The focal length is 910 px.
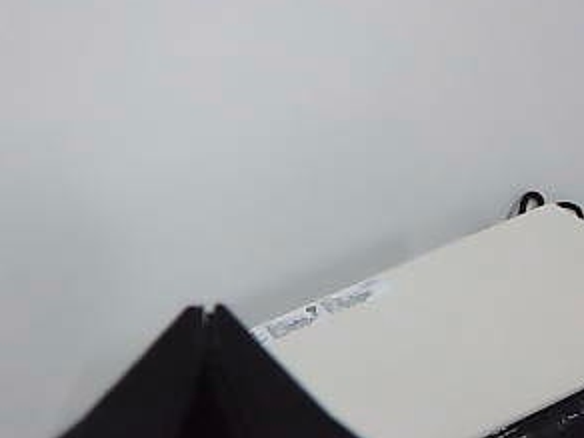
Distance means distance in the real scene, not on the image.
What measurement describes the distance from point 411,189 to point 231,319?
2.934ft

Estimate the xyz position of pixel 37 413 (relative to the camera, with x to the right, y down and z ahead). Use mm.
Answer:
(-260, 198, 926)

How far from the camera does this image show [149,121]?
2.732 feet

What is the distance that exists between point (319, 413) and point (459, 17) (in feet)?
2.903

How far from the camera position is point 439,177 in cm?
102.0

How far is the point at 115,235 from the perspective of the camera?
87.2 centimetres

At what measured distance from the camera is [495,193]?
42.08 inches

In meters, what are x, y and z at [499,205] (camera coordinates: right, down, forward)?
(0.237, -0.017, 1.079)

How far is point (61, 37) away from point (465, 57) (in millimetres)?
430

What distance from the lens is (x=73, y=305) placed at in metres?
0.887

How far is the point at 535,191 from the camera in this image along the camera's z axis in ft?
3.593

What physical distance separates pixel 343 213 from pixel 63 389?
34.5 centimetres

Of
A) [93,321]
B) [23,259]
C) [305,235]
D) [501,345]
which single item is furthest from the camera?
[305,235]

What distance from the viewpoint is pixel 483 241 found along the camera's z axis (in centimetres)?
83.0

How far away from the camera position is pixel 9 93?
761mm

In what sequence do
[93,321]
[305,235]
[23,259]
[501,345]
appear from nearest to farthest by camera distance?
[501,345]
[23,259]
[93,321]
[305,235]

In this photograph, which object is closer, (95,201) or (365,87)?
(95,201)

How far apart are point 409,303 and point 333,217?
0.224m

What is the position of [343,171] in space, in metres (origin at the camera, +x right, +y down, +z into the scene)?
(0.053, -0.051, 0.958)

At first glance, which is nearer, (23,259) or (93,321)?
(23,259)

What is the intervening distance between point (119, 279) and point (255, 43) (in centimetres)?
26.9

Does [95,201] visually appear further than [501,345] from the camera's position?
Yes

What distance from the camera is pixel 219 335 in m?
0.120
